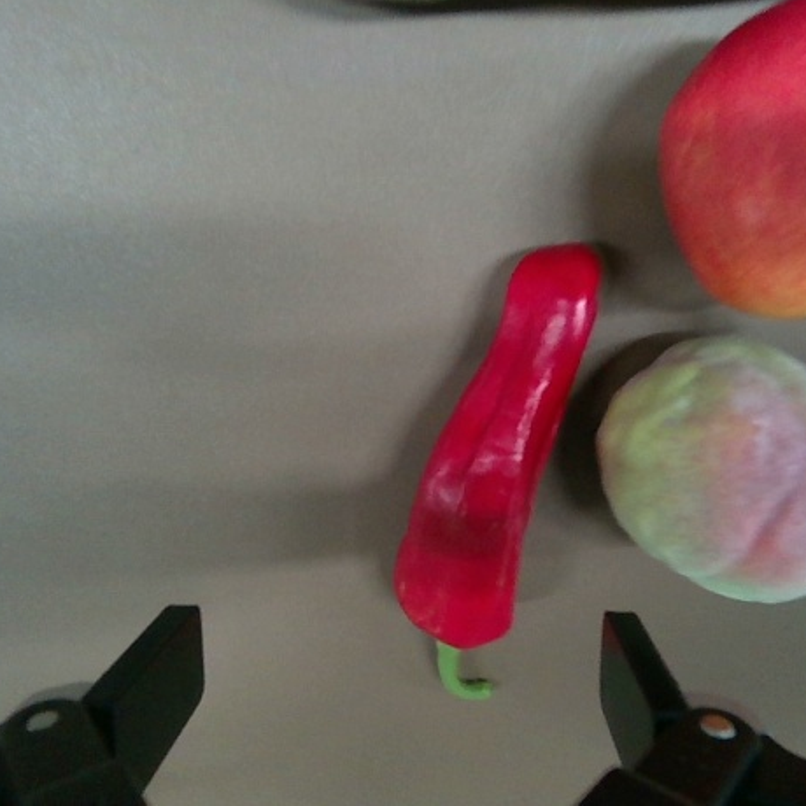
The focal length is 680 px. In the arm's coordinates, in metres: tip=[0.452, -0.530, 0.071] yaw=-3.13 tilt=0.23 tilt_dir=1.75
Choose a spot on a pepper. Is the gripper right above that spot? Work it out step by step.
Pepper: at (472, 507)
Where the gripper would land: (405, 549)
Error right in the picture ≈ 0.020 m
Error up in the picture ≈ 0.018 m
Picture right, in the arm's axes = (cos(yaw), sin(yaw)) = (cos(-3.13), sin(-3.13)) = (-1.000, -0.012)
Picture up, in the arm's axes = (-sin(yaw), cos(yaw)) = (0.012, -1.000)
Move = error right * picture right + error up * picture up = 0.020 * (-1.000, -0.012) + 0.018 * (0.012, -1.000) = (-0.020, -0.018) m
Target = tip + move = (0.452, -0.530) + (-0.020, -0.018) = (0.432, -0.548) m
Distance to move = sqrt((-0.020)^2 + (-0.018)^2) = 0.027 m
Lined up (within 0.02 m)? 0.027 >= 0.02, so no
